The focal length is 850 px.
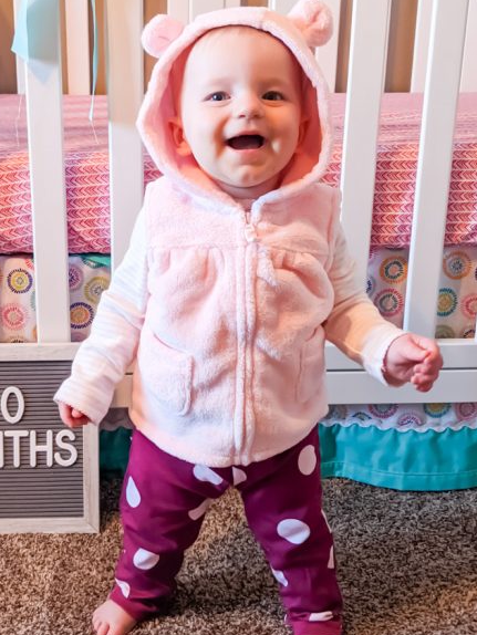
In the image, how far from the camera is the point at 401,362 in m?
0.84

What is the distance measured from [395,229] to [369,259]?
51 mm

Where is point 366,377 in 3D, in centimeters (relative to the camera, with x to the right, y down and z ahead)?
(17, 8, 114)

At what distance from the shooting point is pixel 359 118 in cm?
101

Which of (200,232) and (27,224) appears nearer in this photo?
(200,232)

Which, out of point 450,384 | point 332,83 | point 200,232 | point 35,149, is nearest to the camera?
point 200,232

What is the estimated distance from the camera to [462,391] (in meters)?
1.16

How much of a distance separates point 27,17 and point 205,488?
547 millimetres

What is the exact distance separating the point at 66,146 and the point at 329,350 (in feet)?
1.44

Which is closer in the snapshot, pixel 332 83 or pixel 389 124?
pixel 389 124

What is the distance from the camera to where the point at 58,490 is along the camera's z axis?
3.59 feet

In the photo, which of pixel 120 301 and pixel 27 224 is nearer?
pixel 120 301

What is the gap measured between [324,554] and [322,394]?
0.55ft

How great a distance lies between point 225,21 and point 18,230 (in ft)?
1.33

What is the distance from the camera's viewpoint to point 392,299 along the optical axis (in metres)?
1.14

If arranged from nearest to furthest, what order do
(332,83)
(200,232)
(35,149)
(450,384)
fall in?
1. (200,232)
2. (35,149)
3. (450,384)
4. (332,83)

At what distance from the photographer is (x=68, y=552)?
1.05m

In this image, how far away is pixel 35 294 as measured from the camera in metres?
1.05

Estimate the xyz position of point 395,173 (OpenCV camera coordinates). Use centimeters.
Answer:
(20, -18, 108)

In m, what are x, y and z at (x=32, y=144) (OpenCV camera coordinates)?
(-0.24, -0.20, 0.97)

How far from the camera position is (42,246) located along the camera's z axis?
102 cm

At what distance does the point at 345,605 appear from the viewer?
38.3 inches

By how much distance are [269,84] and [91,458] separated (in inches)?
21.6
